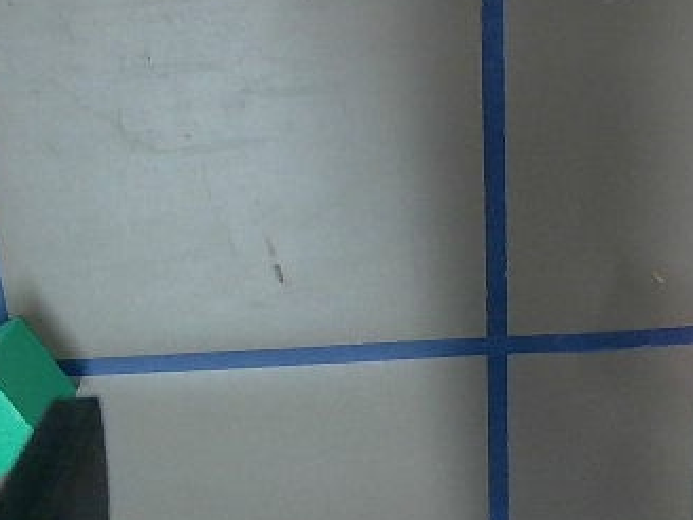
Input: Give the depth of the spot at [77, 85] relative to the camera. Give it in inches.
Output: 17.3 in
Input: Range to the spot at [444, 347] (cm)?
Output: 49.0 cm
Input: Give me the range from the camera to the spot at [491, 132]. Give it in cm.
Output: 44.5 cm
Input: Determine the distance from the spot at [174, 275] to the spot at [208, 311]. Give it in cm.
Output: 2.5 cm
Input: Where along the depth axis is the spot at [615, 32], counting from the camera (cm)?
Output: 42.5 cm
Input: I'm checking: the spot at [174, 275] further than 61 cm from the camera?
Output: nope
